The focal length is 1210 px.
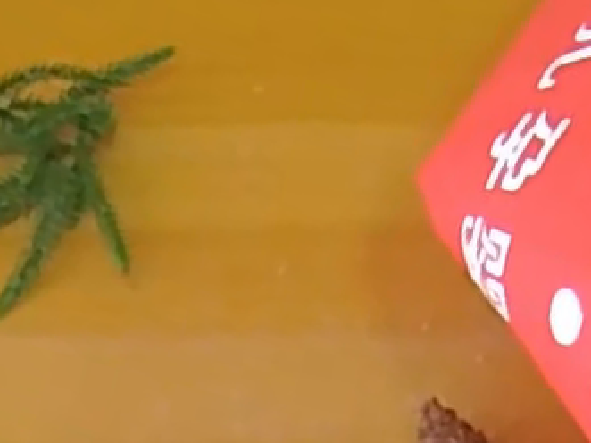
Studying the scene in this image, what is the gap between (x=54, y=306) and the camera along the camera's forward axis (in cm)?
43.8

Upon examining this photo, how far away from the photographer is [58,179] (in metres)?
0.46

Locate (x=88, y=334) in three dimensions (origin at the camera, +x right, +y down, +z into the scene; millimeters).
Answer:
(-72, 40, 428)

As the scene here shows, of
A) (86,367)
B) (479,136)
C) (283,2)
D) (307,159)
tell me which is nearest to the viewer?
(479,136)

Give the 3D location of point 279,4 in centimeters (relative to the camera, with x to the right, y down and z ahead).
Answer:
(-0.7, -9.3, 53.4)

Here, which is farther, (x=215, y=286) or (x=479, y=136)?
(x=215, y=286)

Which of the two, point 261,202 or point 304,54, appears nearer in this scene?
point 261,202

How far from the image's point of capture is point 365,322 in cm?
41.6

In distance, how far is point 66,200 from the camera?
0.46 meters

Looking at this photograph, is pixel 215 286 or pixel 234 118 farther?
pixel 234 118

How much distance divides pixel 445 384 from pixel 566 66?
13.7 cm

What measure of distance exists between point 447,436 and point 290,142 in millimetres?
157

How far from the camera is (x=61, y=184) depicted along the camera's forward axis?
0.46 m

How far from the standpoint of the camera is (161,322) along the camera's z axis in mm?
426

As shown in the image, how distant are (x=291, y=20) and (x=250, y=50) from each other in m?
0.03

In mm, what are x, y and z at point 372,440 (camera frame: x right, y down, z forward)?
(25, 70, 387)

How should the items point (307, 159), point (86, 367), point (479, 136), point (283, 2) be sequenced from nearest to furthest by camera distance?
point (479, 136) < point (86, 367) < point (307, 159) < point (283, 2)

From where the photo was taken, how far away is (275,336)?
417 millimetres

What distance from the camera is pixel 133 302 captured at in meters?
0.43

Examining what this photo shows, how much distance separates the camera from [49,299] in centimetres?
43.9

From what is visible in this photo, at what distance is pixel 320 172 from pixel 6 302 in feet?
0.41

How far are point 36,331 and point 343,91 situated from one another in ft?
0.51

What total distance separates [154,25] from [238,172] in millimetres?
95
